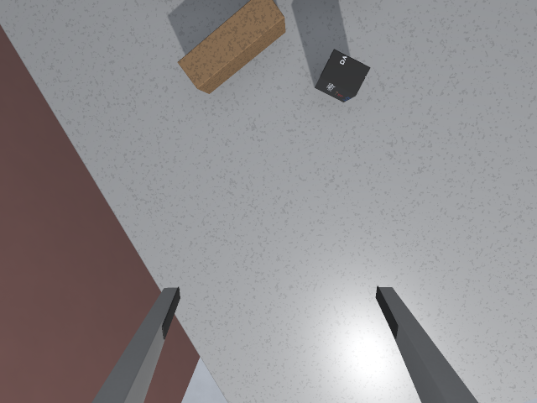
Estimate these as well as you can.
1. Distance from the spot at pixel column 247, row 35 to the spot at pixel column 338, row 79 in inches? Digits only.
3.9
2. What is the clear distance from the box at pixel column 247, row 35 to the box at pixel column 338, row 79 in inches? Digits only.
2.2
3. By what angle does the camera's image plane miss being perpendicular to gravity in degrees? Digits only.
12
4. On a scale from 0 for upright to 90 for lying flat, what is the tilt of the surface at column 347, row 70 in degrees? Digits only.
90
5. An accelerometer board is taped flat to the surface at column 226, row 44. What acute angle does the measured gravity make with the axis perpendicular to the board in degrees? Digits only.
0
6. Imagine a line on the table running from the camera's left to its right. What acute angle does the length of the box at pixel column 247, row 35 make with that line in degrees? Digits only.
37
